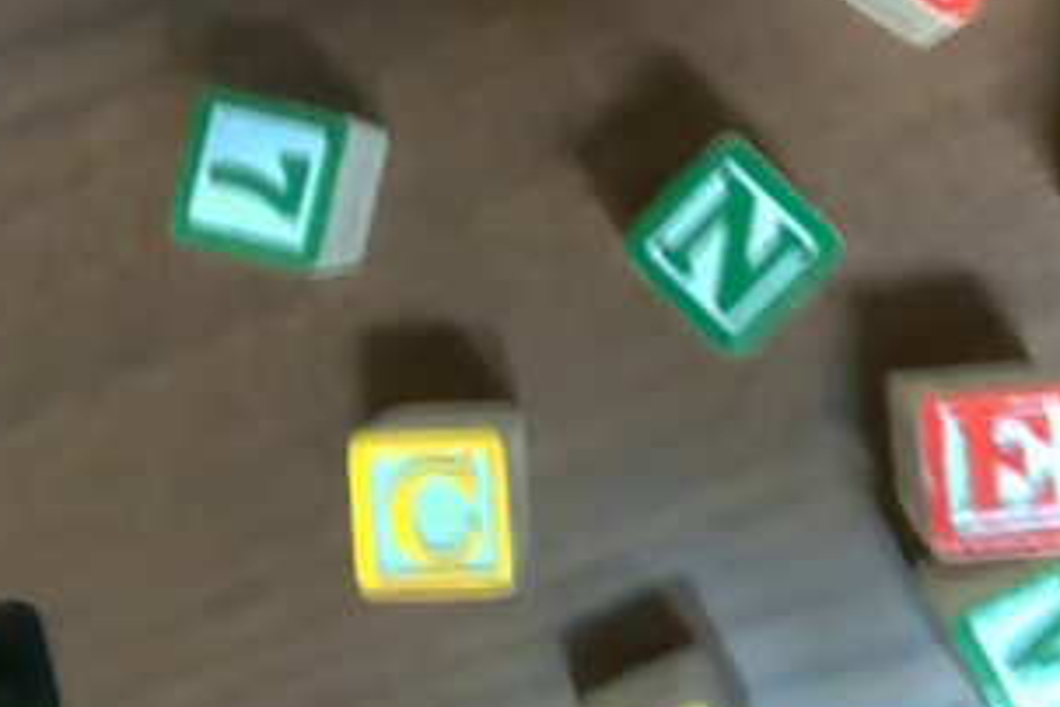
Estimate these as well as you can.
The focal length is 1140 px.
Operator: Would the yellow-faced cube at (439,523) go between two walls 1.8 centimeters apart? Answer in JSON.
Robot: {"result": false}
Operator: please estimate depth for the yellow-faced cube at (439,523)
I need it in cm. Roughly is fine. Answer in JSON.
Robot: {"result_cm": 21}
